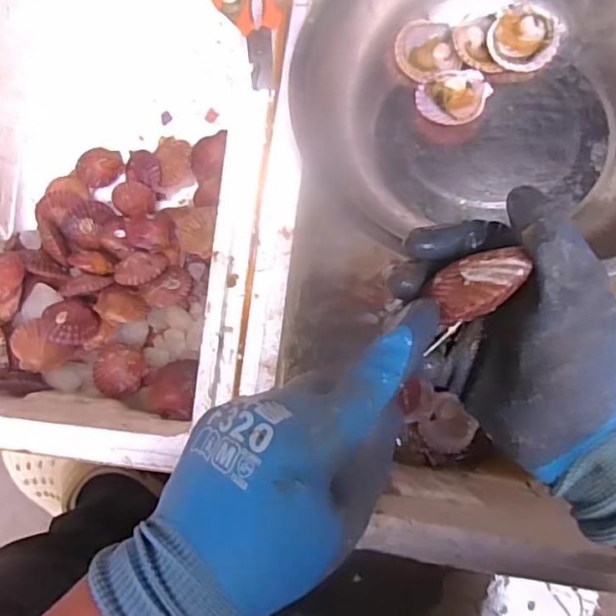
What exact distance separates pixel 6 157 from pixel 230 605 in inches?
26.82

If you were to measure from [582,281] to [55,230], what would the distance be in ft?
2.092

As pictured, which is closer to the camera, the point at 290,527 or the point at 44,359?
the point at 290,527

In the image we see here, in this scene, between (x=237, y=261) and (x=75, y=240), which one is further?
(x=75, y=240)

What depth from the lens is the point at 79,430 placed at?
542 mm

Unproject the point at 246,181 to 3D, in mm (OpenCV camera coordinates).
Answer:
(-59, -120, 543)

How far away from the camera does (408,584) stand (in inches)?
30.57

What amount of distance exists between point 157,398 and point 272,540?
0.399m

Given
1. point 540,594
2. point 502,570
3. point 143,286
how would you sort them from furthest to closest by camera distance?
point 540,594, point 143,286, point 502,570

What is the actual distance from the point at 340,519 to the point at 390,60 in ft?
1.699

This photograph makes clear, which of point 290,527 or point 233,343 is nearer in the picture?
point 290,527

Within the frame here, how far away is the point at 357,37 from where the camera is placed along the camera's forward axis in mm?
564

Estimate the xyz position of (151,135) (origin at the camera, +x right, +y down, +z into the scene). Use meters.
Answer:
(-0.222, -0.244, 0.795)

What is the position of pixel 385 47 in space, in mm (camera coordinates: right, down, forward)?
(77, -270, 598)

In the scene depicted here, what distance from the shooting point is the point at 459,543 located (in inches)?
20.57

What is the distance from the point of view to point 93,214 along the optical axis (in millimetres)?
739

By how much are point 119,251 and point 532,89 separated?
1.677 ft

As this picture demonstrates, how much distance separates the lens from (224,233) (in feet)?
1.741

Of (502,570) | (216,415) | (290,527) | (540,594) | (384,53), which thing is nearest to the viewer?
(290,527)

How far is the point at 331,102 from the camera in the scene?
560 mm

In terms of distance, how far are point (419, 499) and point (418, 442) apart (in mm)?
133

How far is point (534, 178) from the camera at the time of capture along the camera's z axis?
1.932ft

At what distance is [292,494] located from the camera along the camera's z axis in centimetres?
25.4
